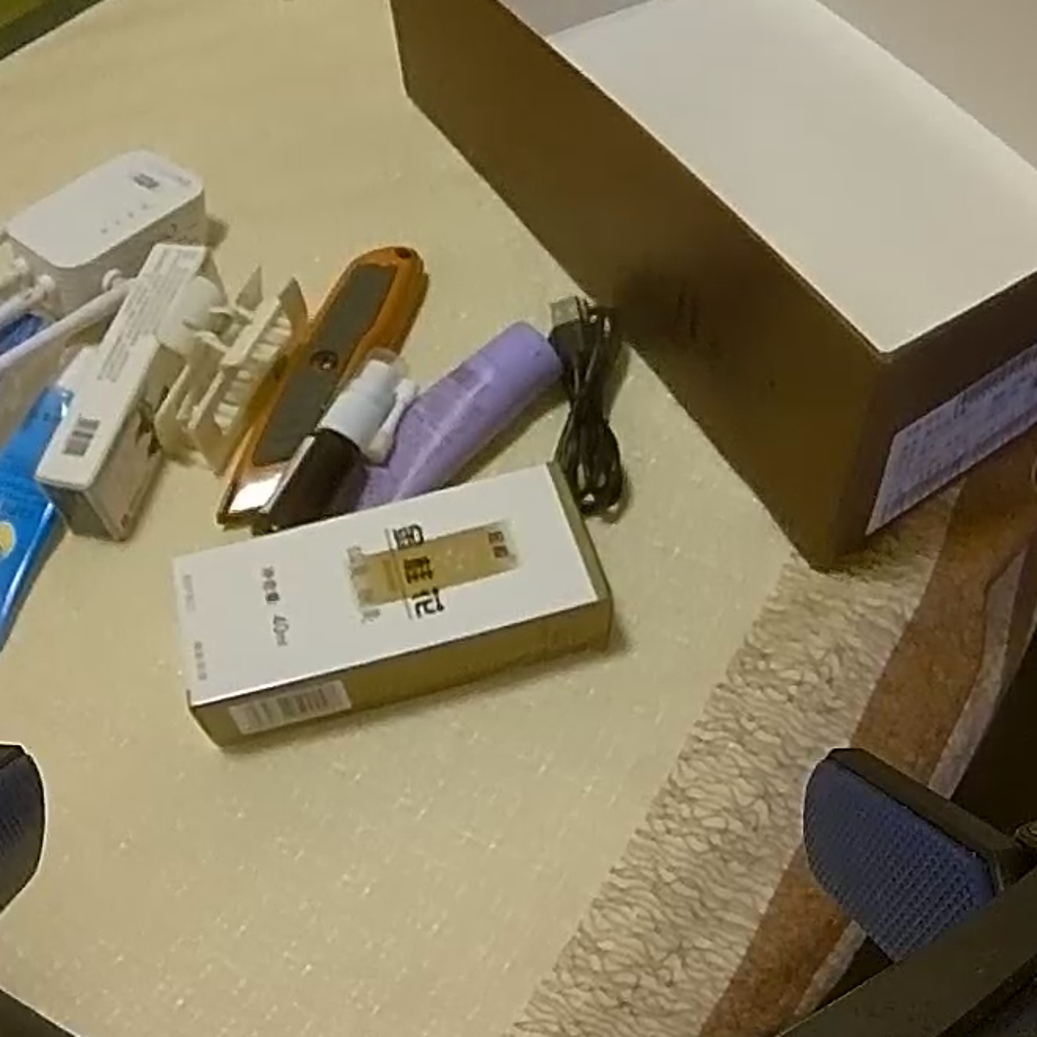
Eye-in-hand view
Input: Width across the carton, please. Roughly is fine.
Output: About 3 inches.
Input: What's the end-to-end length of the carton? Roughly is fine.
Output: About 6 inches.
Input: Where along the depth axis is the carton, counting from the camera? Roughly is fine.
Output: About 15 inches.
